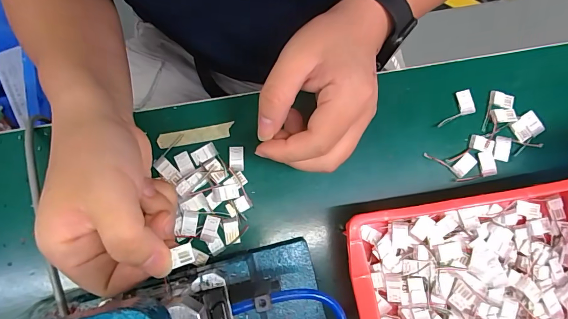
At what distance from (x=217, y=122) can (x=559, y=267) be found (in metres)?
0.293

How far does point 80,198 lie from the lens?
0.626ft

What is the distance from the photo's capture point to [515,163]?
0.294 m

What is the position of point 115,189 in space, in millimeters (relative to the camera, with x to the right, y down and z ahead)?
(-91, 16, 191)

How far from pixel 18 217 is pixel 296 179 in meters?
0.232

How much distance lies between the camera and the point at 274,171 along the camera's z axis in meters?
0.296

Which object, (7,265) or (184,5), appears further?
(184,5)

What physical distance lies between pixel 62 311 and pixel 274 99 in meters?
0.210

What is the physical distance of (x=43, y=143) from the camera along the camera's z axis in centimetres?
29.8

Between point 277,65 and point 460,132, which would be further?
point 460,132

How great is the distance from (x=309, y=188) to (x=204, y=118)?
108 mm

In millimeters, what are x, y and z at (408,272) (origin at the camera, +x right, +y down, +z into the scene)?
(95, 86, 270)

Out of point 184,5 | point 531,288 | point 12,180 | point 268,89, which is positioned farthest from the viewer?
point 184,5

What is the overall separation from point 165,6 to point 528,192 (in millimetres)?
349

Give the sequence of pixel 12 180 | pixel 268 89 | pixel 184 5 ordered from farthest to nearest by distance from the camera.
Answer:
pixel 184 5, pixel 12 180, pixel 268 89

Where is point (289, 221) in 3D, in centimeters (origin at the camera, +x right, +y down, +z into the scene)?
(0.4, 5.1, 29.0)

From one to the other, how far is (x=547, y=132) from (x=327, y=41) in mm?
205

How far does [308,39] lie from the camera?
23.8 centimetres

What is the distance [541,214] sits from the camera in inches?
10.98

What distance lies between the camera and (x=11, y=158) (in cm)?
29.5

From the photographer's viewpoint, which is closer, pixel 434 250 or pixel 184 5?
pixel 434 250

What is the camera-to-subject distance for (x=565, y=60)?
30.2 centimetres

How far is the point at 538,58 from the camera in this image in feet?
0.988
